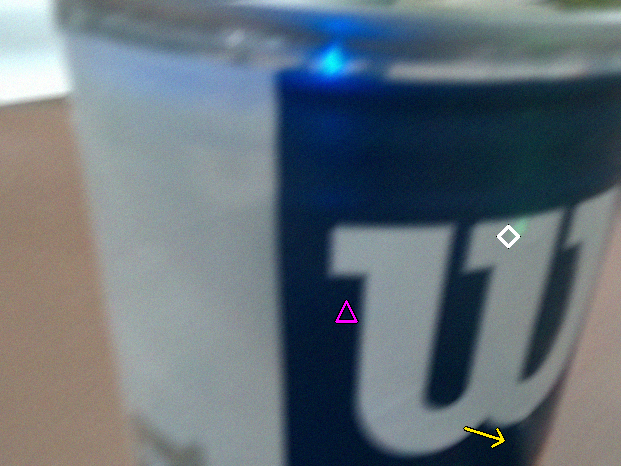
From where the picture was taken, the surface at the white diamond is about 6.8 cm away.
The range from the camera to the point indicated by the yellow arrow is 8.4 cm.
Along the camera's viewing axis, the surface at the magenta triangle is 6.9 cm out.
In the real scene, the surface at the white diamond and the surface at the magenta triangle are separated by 2.1 cm, point to point.
